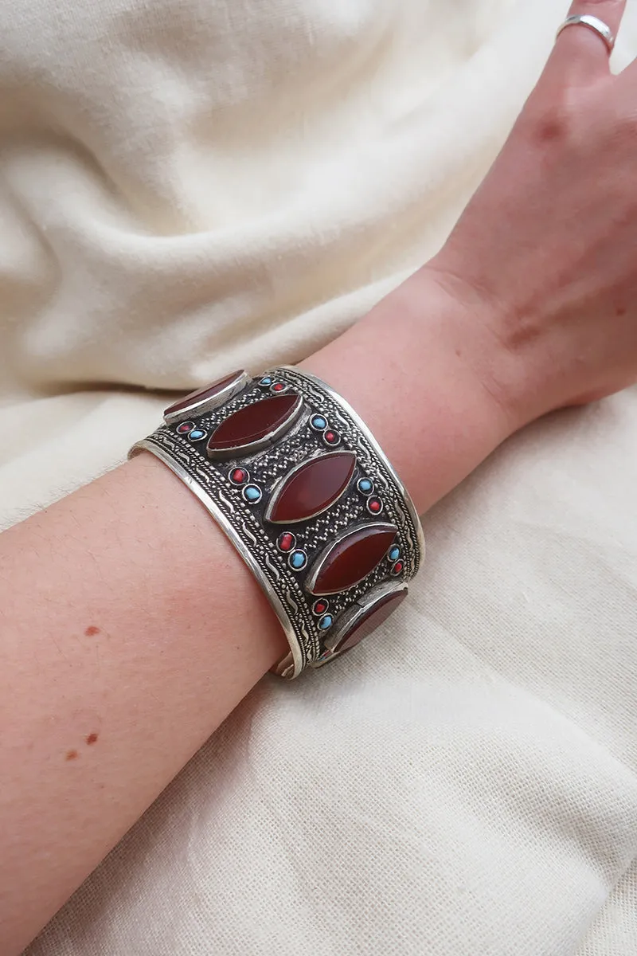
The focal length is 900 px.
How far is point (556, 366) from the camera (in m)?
0.271
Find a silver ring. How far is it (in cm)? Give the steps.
Location: (592, 25)
Edges: (566, 18), (614, 37)
Apparent size = √((614 − 566)² + (37 − 18)²) = 52 px
Real size ≈ 1.6 cm
Distance from the camera = focal length × real size / apparent size = 900 × 1.6 / 52 = 27.7 cm
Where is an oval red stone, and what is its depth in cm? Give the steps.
Location: (255, 425)
Edges: (207, 449), (302, 401)
Apparent size = √((302 − 207)² + (449 − 401)²) = 106 px
Real size ≈ 2.7 cm
Distance from the camera = focal length × real size / apparent size = 900 × 2.7 / 106 = 22.9 cm
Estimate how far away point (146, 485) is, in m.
0.221
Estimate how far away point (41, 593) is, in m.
0.201
